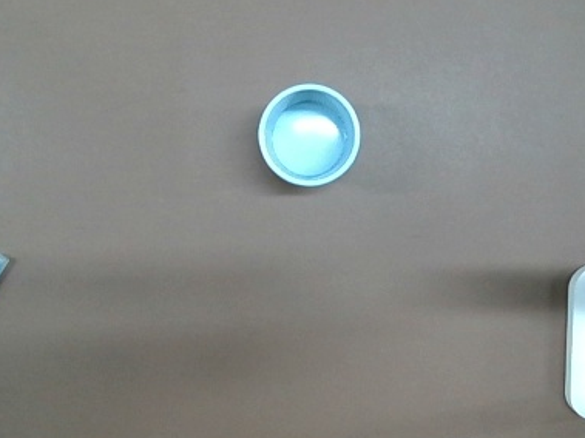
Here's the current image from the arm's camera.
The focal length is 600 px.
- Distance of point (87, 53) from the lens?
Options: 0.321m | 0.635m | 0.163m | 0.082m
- 0.635m
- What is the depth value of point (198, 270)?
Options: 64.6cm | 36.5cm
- 64.6cm
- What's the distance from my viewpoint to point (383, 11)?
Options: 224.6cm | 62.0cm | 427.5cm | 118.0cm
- 62.0cm
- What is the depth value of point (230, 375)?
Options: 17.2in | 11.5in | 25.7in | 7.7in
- 25.7in
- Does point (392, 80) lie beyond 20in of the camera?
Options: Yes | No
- Yes
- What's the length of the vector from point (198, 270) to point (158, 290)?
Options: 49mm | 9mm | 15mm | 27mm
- 49mm
